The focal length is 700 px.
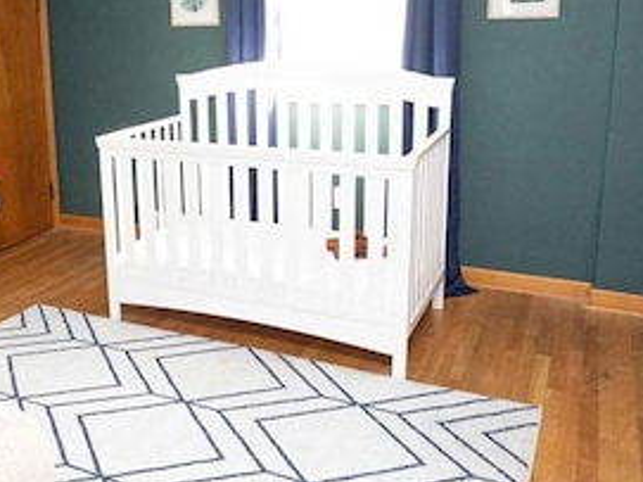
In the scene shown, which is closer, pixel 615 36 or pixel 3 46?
pixel 615 36

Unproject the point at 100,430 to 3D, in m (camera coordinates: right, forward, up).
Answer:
(-0.78, 2.44, -0.66)

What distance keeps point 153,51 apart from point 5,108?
3.31 ft

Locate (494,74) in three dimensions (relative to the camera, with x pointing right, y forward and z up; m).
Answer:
(0.83, 3.58, 0.83)

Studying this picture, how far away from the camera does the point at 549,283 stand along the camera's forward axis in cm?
379

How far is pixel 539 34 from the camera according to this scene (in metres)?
3.47

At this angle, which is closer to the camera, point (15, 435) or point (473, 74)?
point (15, 435)

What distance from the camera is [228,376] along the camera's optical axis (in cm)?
286

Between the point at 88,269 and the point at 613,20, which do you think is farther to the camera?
the point at 88,269

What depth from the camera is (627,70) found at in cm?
332

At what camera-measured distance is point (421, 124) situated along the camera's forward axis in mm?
3447

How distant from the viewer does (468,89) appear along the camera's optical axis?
3.63m

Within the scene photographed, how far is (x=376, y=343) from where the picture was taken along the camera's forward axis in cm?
290

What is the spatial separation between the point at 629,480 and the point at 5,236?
3.58 metres

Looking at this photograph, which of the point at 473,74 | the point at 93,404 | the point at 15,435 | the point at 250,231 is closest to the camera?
the point at 15,435

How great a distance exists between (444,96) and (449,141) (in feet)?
0.84

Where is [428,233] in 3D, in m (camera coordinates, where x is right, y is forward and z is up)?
(0.44, 3.18, 0.04)

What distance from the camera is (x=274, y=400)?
2706 millimetres

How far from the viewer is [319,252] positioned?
2.92 metres

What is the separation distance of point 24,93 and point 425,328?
9.43ft

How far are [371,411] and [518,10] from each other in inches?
79.9

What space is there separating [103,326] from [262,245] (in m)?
0.90

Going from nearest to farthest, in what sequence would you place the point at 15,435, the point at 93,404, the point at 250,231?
the point at 15,435
the point at 93,404
the point at 250,231
